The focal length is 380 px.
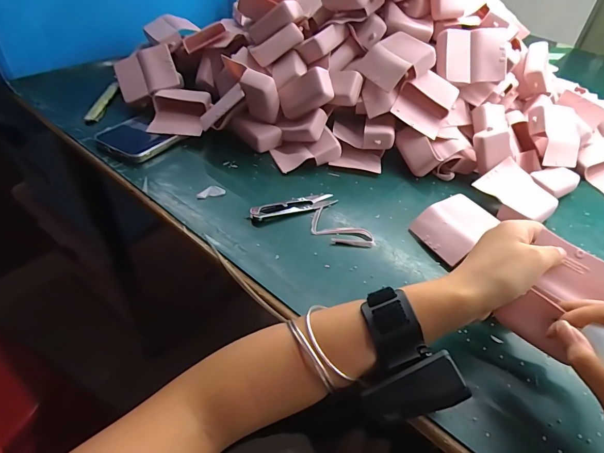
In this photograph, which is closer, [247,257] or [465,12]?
[247,257]

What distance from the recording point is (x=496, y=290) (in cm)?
27.3

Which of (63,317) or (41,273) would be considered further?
(63,317)

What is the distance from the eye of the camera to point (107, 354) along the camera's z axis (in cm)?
131.3

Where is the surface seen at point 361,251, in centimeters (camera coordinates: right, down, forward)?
(6.3, 2.6, 40.1)

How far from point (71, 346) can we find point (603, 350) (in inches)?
53.99

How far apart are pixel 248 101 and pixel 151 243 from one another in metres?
0.693

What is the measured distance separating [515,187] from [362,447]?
0.501 metres

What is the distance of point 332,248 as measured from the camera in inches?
15.75

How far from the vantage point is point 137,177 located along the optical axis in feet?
1.482

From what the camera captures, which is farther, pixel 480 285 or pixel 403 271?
pixel 403 271

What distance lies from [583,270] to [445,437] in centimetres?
17.7

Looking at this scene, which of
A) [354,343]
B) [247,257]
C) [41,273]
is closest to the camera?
[354,343]

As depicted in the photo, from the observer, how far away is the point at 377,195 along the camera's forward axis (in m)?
0.473

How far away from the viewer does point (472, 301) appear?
27.4cm

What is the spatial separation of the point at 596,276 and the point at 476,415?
0.150 metres

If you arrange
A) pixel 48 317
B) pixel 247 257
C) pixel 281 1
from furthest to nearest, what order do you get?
pixel 48 317
pixel 281 1
pixel 247 257

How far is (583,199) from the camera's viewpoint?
490mm

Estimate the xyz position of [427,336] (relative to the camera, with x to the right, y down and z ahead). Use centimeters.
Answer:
(9.4, 8.2, 28.0)

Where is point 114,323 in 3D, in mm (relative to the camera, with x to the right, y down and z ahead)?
(-590, 307, 1262)

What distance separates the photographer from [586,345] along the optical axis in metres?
0.239

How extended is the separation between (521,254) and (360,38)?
37.0cm

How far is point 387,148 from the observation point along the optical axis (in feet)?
1.670
